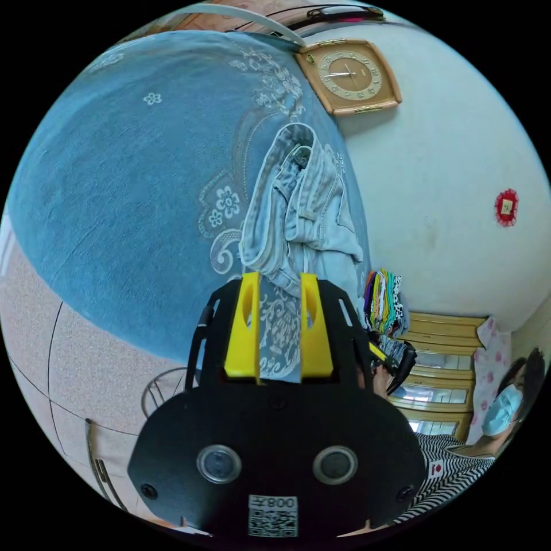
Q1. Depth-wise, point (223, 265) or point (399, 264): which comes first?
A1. point (223, 265)

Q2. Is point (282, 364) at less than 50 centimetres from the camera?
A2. yes

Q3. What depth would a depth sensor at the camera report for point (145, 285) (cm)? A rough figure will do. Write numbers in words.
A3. fourteen centimetres

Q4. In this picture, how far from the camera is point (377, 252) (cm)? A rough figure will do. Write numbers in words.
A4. one hundred twenty-seven centimetres

